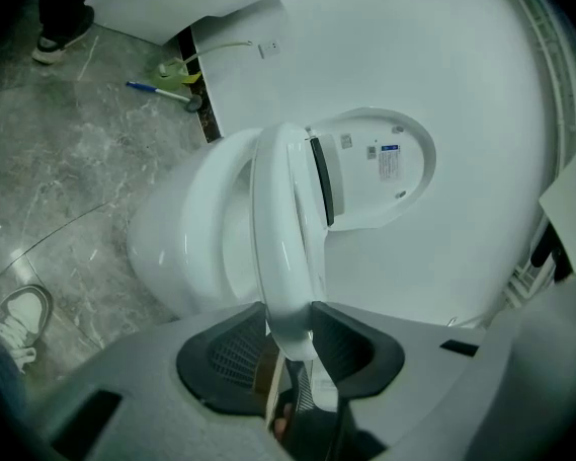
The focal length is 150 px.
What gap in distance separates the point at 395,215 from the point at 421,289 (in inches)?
29.85

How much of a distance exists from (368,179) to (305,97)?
0.412 metres

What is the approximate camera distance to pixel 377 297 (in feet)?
3.069

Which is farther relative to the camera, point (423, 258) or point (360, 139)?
point (423, 258)

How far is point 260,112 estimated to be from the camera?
550 mm

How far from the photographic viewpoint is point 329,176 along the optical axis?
50.7 cm

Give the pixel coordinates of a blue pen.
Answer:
(156, 90)

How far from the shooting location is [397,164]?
0.495 meters

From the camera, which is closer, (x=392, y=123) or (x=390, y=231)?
(x=392, y=123)

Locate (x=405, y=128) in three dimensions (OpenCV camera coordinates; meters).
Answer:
(0.437, -0.379, 0.416)

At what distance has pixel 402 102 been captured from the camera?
398 millimetres

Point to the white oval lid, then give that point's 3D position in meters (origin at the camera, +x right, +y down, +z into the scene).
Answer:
[379, 168], at (0.346, -0.234, 0.503)

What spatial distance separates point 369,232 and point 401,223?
0.547 ft

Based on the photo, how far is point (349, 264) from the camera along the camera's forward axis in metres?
0.836

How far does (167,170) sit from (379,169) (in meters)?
0.788

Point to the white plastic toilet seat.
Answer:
(283, 234)

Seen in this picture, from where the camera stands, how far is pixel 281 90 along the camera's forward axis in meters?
0.483

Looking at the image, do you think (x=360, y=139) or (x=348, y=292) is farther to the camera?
(x=348, y=292)

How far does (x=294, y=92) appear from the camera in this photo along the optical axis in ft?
1.577

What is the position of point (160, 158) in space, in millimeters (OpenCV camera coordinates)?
(-455, -254, 417)
